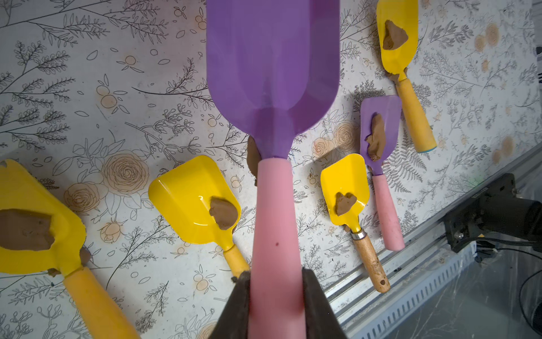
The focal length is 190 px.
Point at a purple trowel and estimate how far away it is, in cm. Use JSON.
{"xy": [384, 106], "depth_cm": 26.3}
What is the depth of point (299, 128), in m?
0.101
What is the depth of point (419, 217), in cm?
32.6
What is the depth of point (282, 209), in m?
0.084
